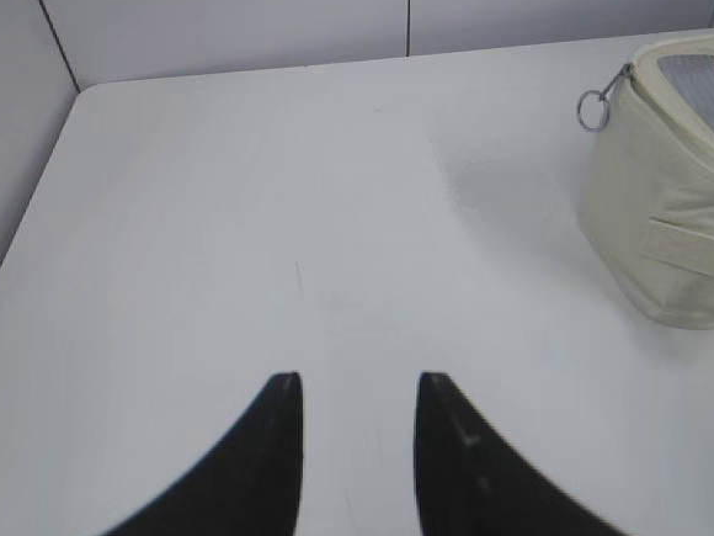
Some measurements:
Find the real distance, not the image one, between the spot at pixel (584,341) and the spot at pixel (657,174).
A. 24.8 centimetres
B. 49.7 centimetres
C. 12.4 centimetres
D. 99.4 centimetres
C.
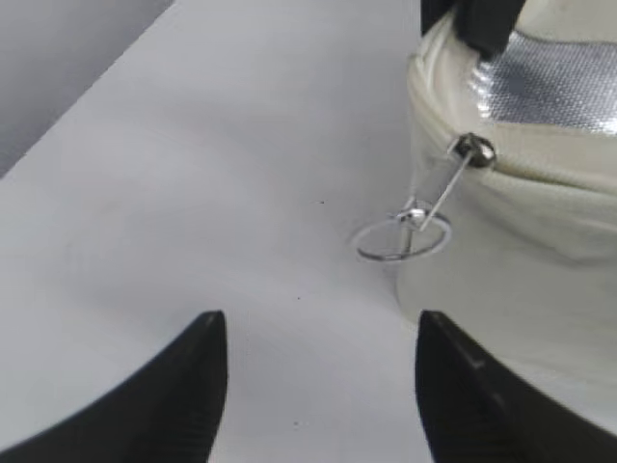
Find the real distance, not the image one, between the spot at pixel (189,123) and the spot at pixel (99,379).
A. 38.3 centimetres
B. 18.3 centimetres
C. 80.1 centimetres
B.
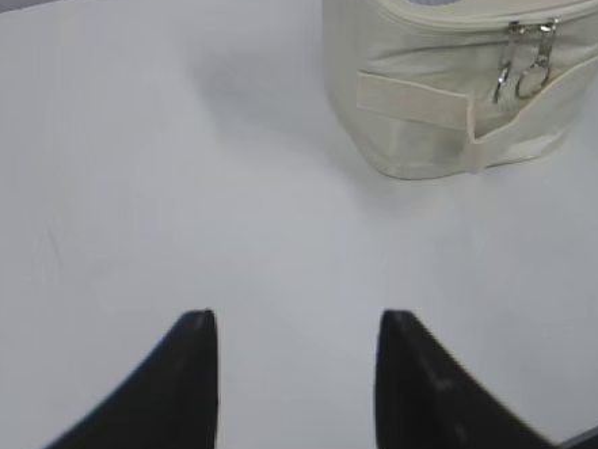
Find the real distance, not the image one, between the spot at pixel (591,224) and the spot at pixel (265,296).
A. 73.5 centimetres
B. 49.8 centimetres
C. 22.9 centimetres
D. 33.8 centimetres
C.
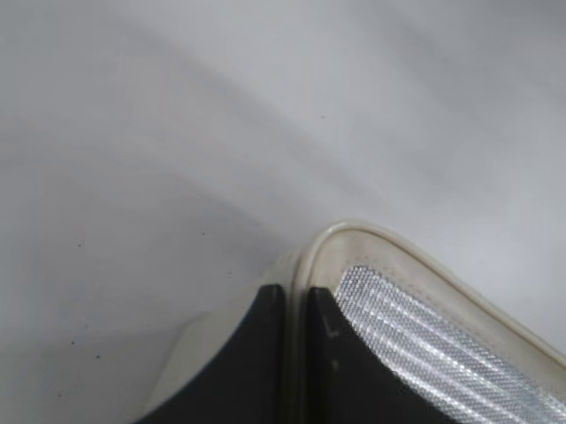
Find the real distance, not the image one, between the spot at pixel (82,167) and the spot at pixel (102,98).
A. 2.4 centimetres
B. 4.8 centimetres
B.
